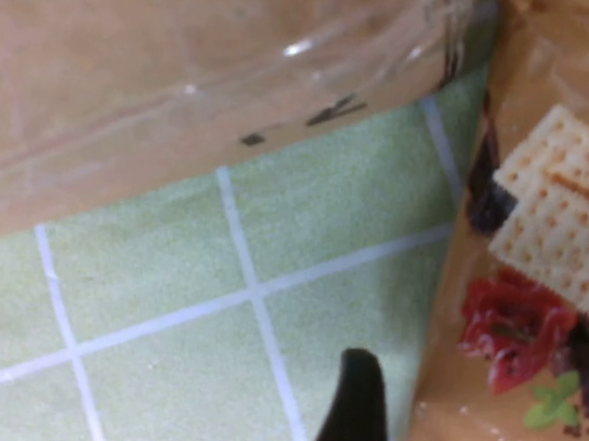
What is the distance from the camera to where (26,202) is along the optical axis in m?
0.16

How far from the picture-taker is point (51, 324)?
0.522ft

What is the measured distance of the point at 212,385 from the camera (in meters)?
0.15

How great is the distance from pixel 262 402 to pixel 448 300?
4.8cm

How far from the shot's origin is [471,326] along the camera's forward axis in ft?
0.42

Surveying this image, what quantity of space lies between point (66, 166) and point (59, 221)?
0.01 m

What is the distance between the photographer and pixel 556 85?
131mm

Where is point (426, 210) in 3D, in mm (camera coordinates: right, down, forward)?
(29, -2, 144)

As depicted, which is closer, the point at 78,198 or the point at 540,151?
the point at 540,151

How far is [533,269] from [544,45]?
0.148 ft

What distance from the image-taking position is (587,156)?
0.415 feet

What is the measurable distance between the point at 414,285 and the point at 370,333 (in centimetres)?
1.5

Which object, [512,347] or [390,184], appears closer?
[512,347]

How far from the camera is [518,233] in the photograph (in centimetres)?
12.8

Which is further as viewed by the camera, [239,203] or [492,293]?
[239,203]

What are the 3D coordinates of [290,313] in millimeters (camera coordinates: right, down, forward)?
(-1, 22, 151)

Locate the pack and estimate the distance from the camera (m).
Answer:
[558, 276], 0.125 m

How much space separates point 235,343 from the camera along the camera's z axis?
5.89 inches
